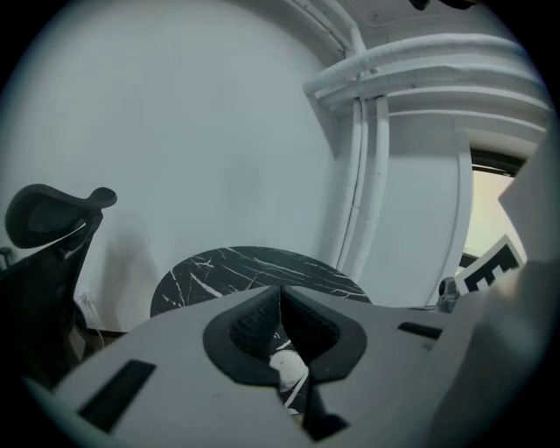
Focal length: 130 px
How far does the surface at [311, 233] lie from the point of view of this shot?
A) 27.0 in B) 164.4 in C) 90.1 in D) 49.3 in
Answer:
D
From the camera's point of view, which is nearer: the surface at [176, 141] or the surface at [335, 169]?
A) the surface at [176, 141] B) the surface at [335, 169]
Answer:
A
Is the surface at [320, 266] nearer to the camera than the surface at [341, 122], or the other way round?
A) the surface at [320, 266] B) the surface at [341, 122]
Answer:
A
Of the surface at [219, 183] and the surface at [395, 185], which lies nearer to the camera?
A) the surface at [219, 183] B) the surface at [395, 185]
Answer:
A
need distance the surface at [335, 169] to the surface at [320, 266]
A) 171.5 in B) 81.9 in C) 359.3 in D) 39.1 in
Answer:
D
